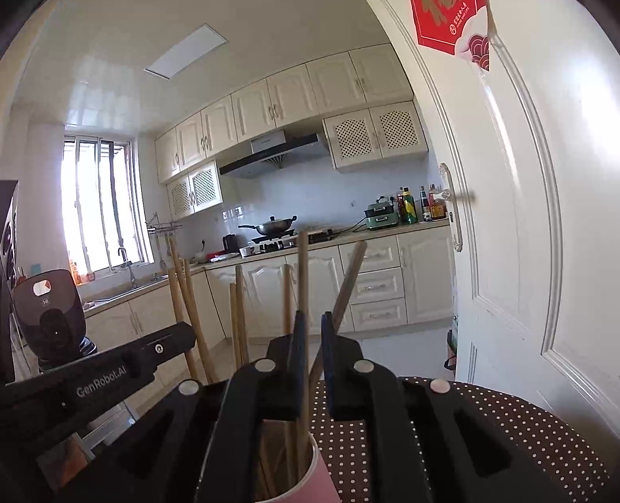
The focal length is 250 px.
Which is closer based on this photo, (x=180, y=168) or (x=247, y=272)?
(x=247, y=272)

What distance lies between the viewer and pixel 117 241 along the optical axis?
67.99 inches

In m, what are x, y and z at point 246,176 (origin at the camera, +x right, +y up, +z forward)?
(-0.581, 0.690, 2.154)

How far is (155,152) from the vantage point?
213.7 cm

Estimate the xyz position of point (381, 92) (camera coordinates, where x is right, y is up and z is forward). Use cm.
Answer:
(51.8, 117.9, 149.9)

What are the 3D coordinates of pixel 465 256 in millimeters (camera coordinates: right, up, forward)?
(410, -12, 561)

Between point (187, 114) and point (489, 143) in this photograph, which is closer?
point (489, 143)

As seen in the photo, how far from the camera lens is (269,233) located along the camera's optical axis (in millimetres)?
2019

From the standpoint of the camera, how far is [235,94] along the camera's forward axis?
1.794 metres

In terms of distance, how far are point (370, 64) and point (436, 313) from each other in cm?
191.9

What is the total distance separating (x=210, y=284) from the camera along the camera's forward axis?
1.995 metres

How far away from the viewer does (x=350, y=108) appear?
5.318ft

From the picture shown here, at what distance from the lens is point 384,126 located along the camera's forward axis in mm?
1640

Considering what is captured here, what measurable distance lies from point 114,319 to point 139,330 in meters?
0.197

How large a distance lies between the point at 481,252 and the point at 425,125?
145.0cm

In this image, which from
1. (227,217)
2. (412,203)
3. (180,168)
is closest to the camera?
(412,203)

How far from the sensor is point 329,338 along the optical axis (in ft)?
0.329

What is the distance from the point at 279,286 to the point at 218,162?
128.6 centimetres

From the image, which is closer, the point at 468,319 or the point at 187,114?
the point at 468,319

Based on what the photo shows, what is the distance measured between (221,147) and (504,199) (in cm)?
209.3

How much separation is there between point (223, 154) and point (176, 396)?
2246 millimetres

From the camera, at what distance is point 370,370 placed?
0.253 feet

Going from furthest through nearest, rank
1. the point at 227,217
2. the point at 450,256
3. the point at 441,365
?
the point at 227,217, the point at 450,256, the point at 441,365
